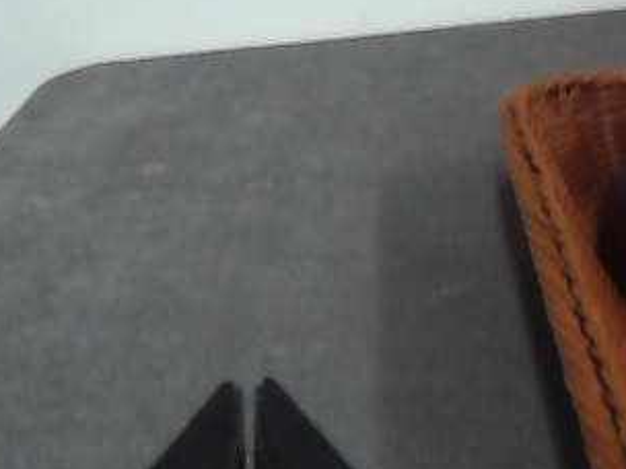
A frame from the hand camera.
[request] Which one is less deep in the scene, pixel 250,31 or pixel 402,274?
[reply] Pixel 402,274
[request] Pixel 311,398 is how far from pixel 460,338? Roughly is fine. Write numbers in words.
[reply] Sixty-eight millimetres
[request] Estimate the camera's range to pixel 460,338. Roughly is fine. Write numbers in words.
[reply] Three hundred ninety-three millimetres
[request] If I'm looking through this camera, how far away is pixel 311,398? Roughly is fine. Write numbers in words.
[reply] Three hundred seventy millimetres
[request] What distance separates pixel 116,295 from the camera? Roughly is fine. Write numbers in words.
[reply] Four hundred fifty-two millimetres
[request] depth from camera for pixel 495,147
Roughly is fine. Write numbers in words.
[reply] Five hundred forty-two millimetres
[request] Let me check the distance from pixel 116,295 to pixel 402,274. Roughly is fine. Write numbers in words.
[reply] One hundred thirty-eight millimetres
